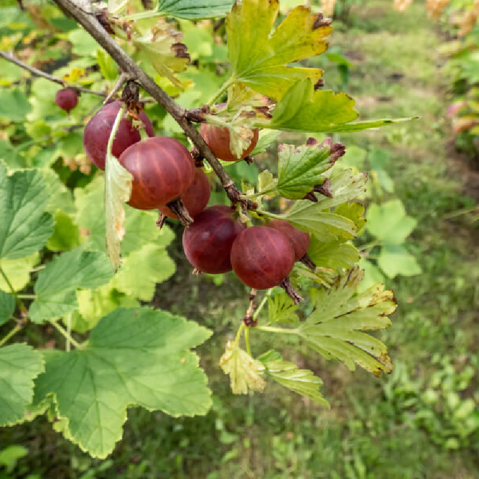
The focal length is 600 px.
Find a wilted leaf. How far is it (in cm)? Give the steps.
Pixel: (242, 370)
Edges: (226, 343), (260, 391)
Size in pixels = sqrt((260 - 226)**2 + (391 - 343)**2) = 59 px
Real size ~ 1.8 cm
Distance = focal length * real size / size in pixels = 600 * 1.8 / 59 = 18.3 cm
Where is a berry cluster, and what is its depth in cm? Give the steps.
Pixel: (191, 201)
Edges: (94, 117), (300, 298)
Size in pixels = sqrt((300 - 94)**2 + (298 - 117)**2) = 274 px
Real size ~ 6.9 cm
Distance = focal length * real size / size in pixels = 600 * 6.9 / 274 = 15.1 cm
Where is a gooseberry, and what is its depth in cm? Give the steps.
Pixel: (157, 171)
Edges: (137, 208), (174, 139)
Size in pixels = sqrt((174 - 137)**2 + (208 - 139)**2) = 78 px
Real size ~ 1.8 cm
Distance = focal length * real size / size in pixels = 600 * 1.8 / 78 = 13.8 cm
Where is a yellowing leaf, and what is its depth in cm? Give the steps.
Pixel: (115, 200)
Edges: (115, 270), (120, 108)
Size in pixels = sqrt((120 - 115)**2 + (270 - 108)**2) = 162 px
Real size ~ 3.6 cm
Distance = focal length * real size / size in pixels = 600 * 3.6 / 162 = 13.3 cm
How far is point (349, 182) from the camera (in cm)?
15.6
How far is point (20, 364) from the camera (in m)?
0.235
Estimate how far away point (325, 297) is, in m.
0.183
